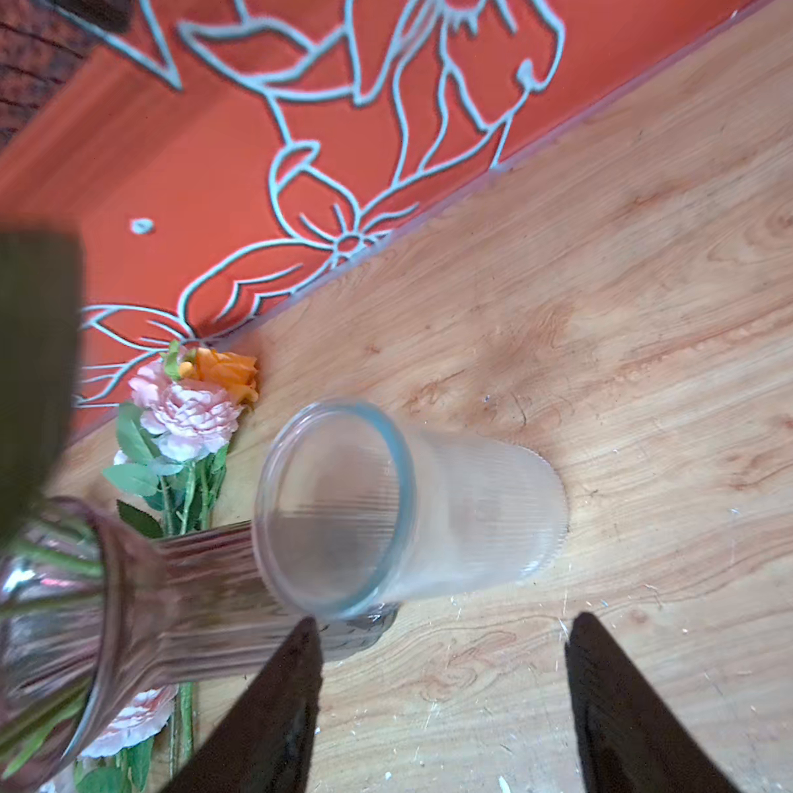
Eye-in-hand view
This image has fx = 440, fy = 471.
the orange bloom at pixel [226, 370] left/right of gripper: left
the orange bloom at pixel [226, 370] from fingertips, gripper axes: 20 centimetres to the left; 9 centimetres down; 32 centimetres forward
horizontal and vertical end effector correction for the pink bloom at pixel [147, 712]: 24 centimetres to the left; 30 centimetres down
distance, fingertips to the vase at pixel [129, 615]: 15 centimetres
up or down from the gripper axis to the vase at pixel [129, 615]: down
